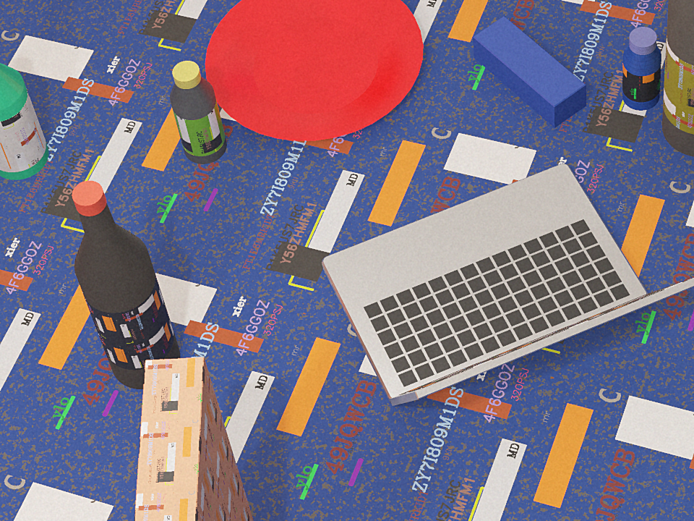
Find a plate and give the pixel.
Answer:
(313, 64)

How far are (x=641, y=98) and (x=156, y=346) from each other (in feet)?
2.06

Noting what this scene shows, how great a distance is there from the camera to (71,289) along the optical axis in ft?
7.12

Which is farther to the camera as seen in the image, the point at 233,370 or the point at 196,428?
the point at 233,370

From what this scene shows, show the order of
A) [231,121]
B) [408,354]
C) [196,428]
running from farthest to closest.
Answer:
[231,121] → [408,354] → [196,428]

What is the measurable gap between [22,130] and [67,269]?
6.60 inches

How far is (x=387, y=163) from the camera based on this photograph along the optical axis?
7.307 ft

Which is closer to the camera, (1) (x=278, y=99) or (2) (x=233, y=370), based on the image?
(2) (x=233, y=370)

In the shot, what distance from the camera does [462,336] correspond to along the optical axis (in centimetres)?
206.8

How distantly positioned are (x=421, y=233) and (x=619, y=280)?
22.5cm

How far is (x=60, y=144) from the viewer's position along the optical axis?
2292 millimetres

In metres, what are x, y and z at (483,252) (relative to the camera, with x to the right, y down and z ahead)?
(0.150, -0.008, 2.128)

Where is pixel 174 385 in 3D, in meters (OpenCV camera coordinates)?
(-0.151, 0.109, 1.704)

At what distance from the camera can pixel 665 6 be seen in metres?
2.32

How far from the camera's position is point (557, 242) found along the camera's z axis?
6.973 feet

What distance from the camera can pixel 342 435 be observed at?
79.90 inches

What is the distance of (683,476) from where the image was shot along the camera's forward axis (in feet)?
6.44

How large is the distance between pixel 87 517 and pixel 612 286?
0.61 meters
